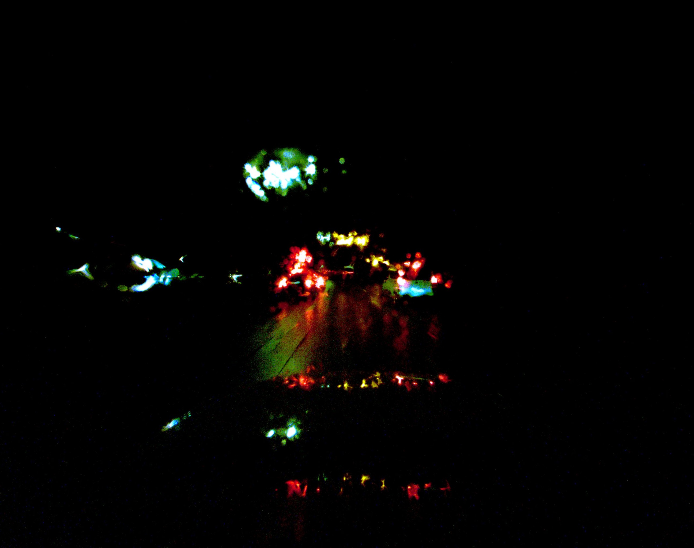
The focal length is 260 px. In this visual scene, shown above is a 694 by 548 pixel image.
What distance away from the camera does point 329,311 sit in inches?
406

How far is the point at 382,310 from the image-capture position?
34.9ft

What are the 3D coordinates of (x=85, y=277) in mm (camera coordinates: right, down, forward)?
(-51990, 932, 50662)

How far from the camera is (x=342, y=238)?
39.2m

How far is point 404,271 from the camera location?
11.1m

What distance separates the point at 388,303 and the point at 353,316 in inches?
104

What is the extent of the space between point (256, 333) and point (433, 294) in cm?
736

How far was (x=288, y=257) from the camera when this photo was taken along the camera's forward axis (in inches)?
1163

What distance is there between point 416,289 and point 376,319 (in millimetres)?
3458

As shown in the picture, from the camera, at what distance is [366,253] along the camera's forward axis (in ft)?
231

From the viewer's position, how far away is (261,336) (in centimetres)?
636

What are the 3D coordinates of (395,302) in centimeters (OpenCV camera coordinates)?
(187, 126, 1107)

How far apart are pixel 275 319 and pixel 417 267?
6171 millimetres

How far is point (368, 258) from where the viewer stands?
71.6 metres

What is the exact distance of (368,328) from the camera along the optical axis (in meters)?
7.17

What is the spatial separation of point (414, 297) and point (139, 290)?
21.0 metres

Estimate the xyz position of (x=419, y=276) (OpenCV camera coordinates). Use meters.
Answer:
(2.90, 0.16, 11.08)
